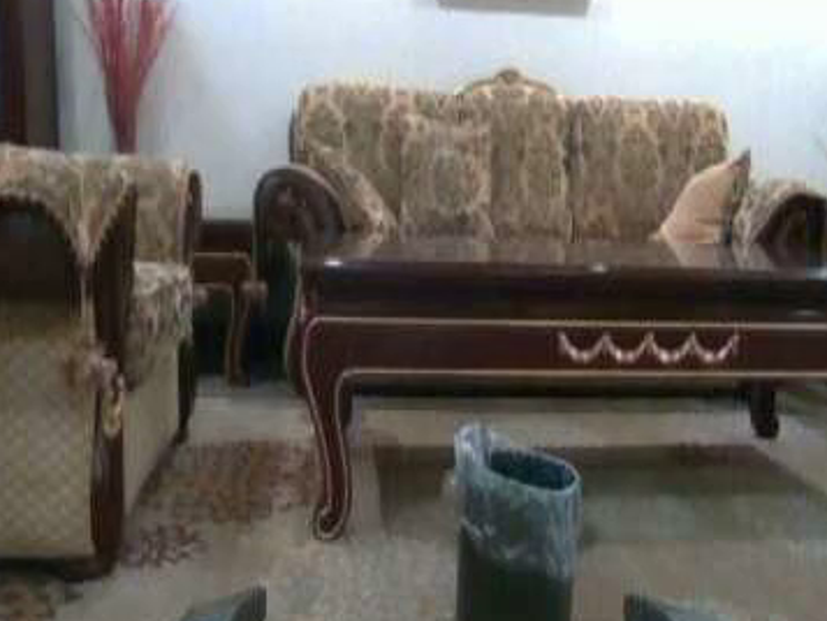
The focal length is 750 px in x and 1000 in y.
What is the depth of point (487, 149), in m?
3.37
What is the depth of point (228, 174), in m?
3.62
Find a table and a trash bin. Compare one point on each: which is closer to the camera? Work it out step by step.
Table: pixel (631, 320), depth ≈ 178.4 cm
Trash bin: pixel (515, 554), depth ≈ 126.8 cm
Depths: 126.8 < 178.4
Closer to the camera: trash bin
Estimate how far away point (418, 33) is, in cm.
362.5
